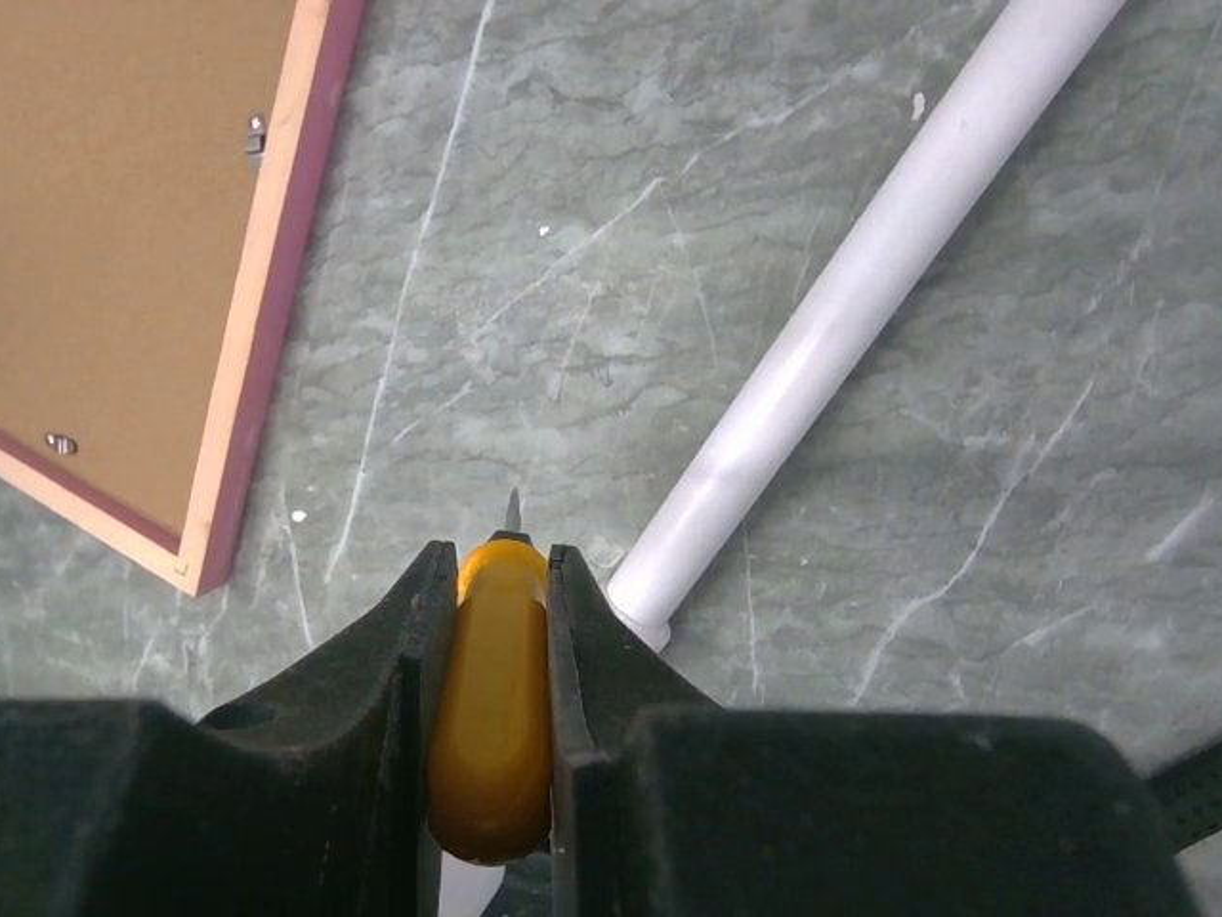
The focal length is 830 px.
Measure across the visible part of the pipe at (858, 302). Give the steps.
Real span ≈ 2.4 cm
Edges: (820, 275), (885, 322)
Span in the image = sqrt((885 - 820)^2 + (322 - 275)^2) = 80 px
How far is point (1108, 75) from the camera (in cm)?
23.5
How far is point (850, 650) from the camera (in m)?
0.29
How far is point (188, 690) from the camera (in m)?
0.43
